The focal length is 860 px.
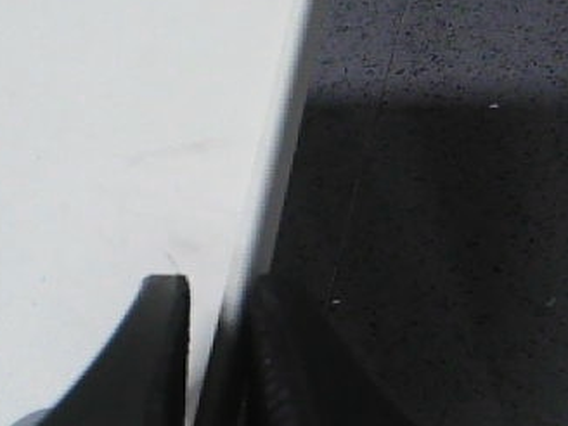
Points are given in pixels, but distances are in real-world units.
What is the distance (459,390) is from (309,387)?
0.20m

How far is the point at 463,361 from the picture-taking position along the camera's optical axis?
0.28 metres

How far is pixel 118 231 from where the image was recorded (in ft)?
0.51

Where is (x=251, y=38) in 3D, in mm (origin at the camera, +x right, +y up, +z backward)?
(-6, 33, -161)

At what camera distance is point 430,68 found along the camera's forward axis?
37.5 cm

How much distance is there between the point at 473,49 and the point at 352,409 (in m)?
0.31

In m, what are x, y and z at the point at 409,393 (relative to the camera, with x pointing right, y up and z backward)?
(0.040, -0.058, -0.286)

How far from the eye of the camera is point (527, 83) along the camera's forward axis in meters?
0.35

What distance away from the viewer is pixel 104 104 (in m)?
0.17

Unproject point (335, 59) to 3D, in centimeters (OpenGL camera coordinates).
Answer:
(2.4, 7.2, -39.9)

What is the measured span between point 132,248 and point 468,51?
0.847ft

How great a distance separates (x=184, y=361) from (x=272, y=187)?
0.03m

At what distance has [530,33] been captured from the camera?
369 mm

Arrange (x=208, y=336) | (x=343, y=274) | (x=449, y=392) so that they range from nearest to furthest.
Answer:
(x=208, y=336) < (x=449, y=392) < (x=343, y=274)

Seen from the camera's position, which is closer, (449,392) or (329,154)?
(449,392)

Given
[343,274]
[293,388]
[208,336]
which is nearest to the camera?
[293,388]

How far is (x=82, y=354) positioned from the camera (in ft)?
0.48

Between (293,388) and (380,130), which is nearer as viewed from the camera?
(293,388)

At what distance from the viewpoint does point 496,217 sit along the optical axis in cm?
31.8

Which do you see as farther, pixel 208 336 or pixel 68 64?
pixel 68 64

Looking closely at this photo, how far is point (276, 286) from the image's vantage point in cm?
11.4

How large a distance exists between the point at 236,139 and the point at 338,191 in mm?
201

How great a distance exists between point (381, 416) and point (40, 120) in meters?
0.12
